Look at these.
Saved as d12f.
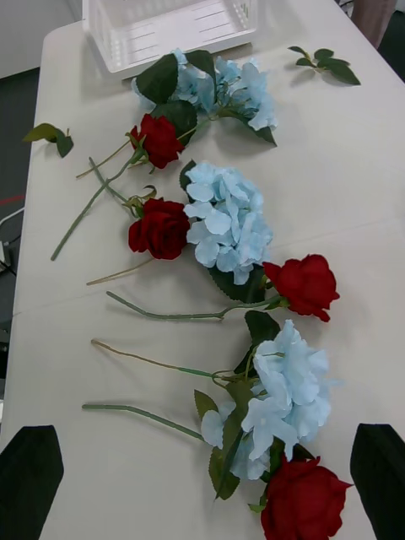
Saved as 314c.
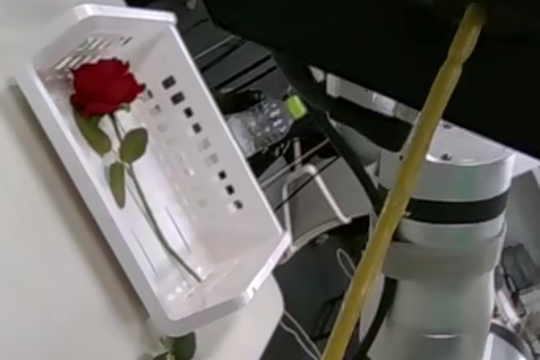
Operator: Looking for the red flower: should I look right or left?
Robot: left
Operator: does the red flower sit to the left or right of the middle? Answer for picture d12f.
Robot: right
